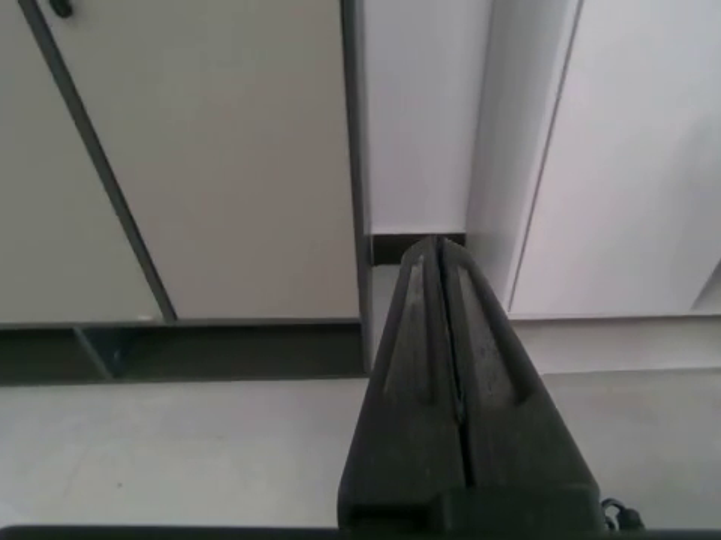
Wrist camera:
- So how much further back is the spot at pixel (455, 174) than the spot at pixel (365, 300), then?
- 12.7 centimetres
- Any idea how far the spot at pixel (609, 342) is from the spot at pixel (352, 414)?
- 30.1 centimetres
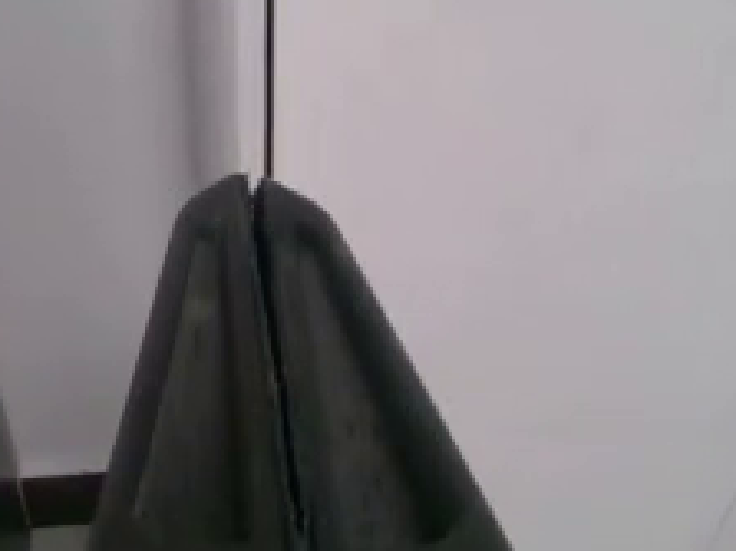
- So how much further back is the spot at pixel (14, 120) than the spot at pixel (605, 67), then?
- 21.2 centimetres
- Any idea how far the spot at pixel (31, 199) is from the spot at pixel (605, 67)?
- 33.6 centimetres
